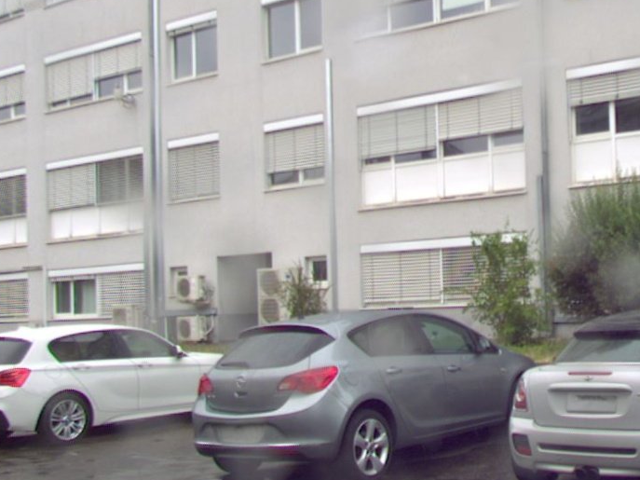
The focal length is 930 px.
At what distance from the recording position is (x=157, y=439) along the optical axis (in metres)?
12.6

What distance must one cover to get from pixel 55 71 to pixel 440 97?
13.6m

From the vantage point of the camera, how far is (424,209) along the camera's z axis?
1998 cm

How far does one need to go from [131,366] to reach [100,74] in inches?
647

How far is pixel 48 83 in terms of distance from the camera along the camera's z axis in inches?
1139

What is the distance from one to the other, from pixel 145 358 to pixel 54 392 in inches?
57.5

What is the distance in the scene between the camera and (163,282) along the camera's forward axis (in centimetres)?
2514

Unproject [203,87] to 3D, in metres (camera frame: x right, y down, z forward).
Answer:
(-2.87, -3.77, 24.57)

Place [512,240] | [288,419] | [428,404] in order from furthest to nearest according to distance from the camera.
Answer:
[512,240]
[428,404]
[288,419]

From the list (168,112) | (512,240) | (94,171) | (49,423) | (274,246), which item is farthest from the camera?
(94,171)

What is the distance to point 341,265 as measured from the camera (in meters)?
21.4

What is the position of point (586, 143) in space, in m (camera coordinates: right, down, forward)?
(5.22, -1.86, 17.74)

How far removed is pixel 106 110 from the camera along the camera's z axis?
27058mm

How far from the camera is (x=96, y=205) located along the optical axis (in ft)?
89.8

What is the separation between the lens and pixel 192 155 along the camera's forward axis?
977 inches

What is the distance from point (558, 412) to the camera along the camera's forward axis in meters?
6.82

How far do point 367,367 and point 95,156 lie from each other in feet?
67.6

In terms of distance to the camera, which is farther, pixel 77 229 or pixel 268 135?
pixel 77 229

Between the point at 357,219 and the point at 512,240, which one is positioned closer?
the point at 512,240

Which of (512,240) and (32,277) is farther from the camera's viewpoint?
(32,277)

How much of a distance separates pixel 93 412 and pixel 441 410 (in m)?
5.15

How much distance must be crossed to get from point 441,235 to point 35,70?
15218 mm

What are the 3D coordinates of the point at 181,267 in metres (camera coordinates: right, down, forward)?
(-3.54, 0.73, 24.99)
